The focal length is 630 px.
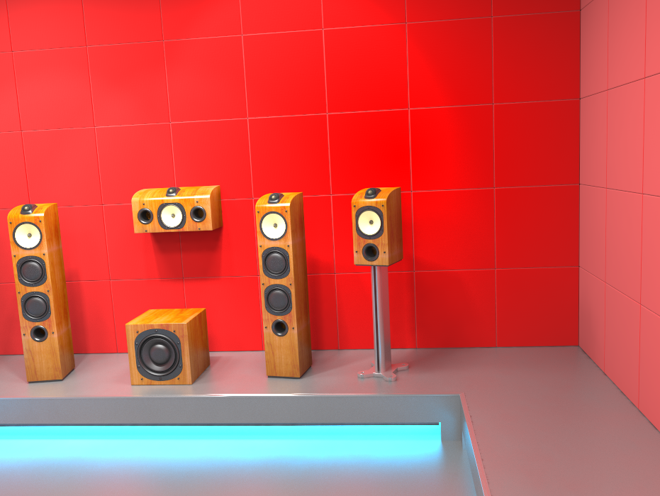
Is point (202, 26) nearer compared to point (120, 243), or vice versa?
point (202, 26)

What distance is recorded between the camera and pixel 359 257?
3.43 metres

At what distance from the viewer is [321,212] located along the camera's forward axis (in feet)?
13.0

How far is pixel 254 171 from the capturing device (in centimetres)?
396

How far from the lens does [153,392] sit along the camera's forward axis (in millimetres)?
3475

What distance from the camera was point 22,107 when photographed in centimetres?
407

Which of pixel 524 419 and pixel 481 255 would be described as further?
pixel 481 255

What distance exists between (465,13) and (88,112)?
241 centimetres

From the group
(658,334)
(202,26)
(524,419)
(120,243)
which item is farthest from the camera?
(120,243)

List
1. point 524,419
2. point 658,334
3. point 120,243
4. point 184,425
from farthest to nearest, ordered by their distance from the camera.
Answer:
point 120,243 > point 184,425 > point 524,419 > point 658,334

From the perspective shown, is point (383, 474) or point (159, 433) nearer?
point (383, 474)

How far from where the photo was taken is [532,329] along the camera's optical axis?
3.91 m

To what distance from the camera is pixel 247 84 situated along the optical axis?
12.8 feet

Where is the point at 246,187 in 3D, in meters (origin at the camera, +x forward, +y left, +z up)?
(3.99, 0.53, 0.38)

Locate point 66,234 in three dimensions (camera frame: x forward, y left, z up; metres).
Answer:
(4.17, 1.74, 0.09)

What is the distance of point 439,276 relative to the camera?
3.93m

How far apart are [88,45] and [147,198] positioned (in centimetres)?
106

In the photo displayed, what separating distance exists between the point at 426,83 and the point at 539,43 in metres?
0.68

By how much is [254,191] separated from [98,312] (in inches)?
53.0

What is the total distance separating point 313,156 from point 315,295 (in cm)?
88

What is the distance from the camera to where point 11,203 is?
418 cm

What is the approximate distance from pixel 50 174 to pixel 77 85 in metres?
0.60

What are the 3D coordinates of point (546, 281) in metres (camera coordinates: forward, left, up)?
(3.86, -1.33, -0.20)
